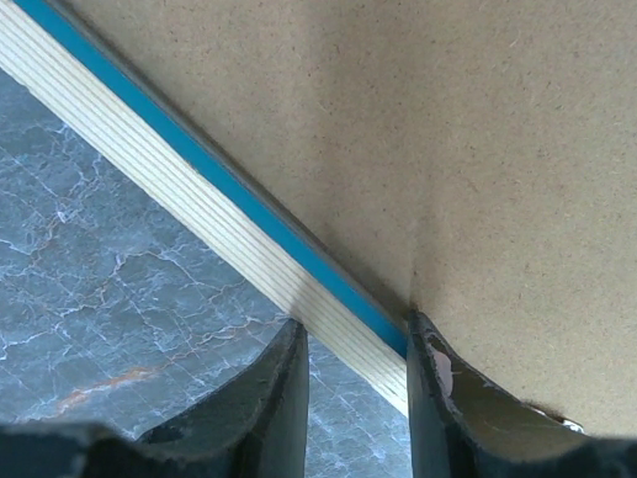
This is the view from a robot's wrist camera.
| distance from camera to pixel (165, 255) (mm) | 165 |
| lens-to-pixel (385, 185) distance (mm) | 137 |
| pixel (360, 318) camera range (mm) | 155 |
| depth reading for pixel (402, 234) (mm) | 144 |
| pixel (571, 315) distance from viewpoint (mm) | 147 |
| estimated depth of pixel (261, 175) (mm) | 144 |
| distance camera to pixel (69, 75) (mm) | 136 |
